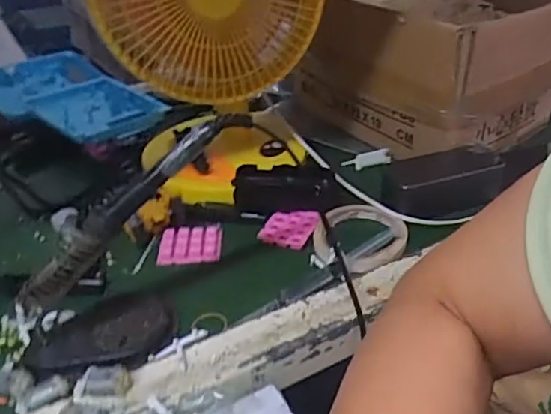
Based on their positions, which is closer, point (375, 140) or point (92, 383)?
point (92, 383)

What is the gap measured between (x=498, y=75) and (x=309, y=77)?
0.894 ft

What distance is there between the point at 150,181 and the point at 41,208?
285 millimetres

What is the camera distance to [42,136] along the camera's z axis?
75.1 cm

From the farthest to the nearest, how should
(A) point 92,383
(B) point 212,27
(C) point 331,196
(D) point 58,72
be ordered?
(D) point 58,72 > (C) point 331,196 > (B) point 212,27 > (A) point 92,383

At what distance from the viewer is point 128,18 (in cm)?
51.6

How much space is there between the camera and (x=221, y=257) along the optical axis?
0.553m

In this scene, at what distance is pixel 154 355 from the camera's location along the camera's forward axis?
0.444 metres

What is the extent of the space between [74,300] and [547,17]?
0.565 metres

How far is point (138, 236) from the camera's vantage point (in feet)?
1.872

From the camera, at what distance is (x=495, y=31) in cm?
53.6

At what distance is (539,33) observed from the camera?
0.588m

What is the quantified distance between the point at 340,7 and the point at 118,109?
328mm

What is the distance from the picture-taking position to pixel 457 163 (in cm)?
58.8

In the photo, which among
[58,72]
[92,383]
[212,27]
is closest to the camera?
[92,383]

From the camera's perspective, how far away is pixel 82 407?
1.290ft

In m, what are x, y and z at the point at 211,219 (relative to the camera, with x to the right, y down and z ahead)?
(-0.065, 0.014, 0.607)

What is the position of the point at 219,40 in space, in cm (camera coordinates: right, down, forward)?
(-5.0, -15.9, 55.5)

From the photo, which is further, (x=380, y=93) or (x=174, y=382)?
(x=380, y=93)

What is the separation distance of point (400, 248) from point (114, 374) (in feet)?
0.903

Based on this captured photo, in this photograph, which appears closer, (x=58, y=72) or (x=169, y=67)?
(x=169, y=67)

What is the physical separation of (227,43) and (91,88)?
363 millimetres

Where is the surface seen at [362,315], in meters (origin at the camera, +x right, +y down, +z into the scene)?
(0.076, 0.092, 0.456)
